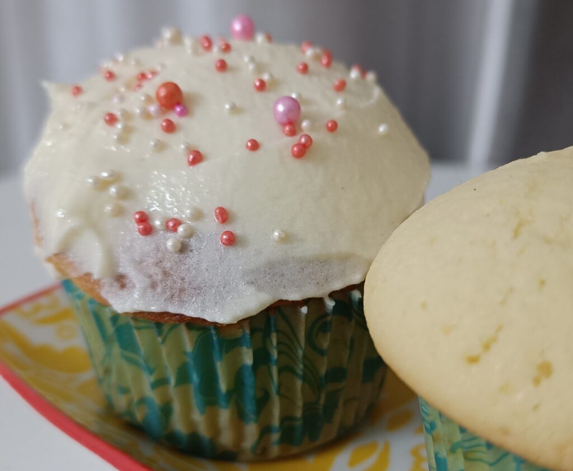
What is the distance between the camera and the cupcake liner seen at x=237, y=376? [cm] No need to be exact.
Around 18 centimetres.
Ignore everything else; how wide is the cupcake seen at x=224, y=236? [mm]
Around 75 millimetres.
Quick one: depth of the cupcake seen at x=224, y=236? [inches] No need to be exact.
Around 7 inches.
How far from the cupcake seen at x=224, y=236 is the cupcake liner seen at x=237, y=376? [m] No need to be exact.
Around 0.03 metres.
